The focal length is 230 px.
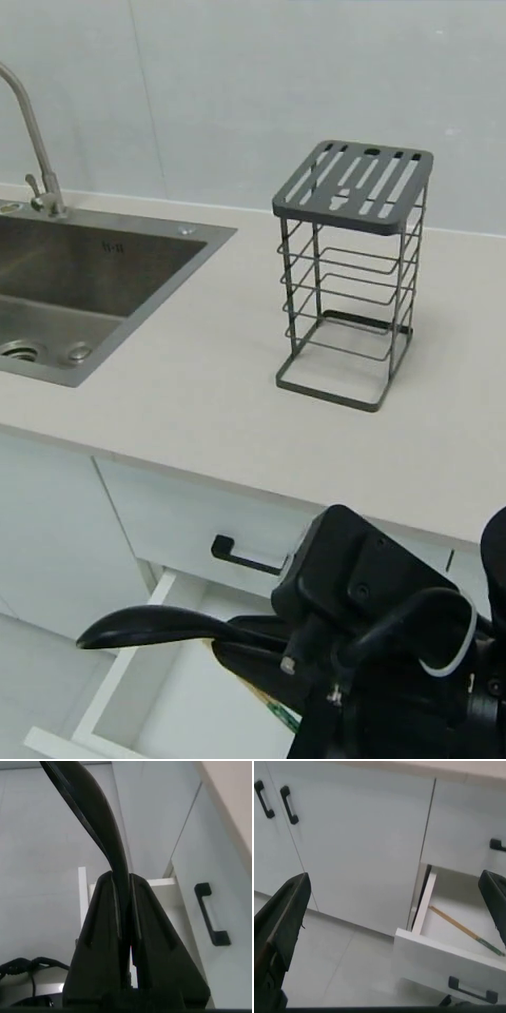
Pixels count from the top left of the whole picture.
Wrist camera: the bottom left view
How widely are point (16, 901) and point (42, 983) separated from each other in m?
0.51

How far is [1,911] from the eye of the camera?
104.1 cm

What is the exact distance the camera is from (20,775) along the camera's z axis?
1.51 m

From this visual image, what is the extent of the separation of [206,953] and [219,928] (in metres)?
0.07

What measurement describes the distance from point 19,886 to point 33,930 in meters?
0.26

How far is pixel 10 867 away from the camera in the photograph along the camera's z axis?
3.790 ft

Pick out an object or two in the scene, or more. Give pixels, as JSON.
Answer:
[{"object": "spoon", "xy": [92, 817]}]

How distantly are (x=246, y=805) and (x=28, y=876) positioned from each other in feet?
3.46

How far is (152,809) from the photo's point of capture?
0.63 m

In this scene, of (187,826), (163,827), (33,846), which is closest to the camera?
(187,826)

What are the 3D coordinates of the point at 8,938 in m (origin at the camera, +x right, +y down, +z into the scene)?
(-0.533, 0.233, 0.982)

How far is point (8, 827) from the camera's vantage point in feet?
4.22

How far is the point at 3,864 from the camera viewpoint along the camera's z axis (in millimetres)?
1165

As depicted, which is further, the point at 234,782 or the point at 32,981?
the point at 32,981

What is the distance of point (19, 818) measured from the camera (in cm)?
131.7

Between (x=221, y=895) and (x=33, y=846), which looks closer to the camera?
(x=221, y=895)

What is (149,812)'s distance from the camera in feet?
2.19

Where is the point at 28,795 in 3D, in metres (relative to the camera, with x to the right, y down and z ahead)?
(-0.631, -0.591, 1.411)
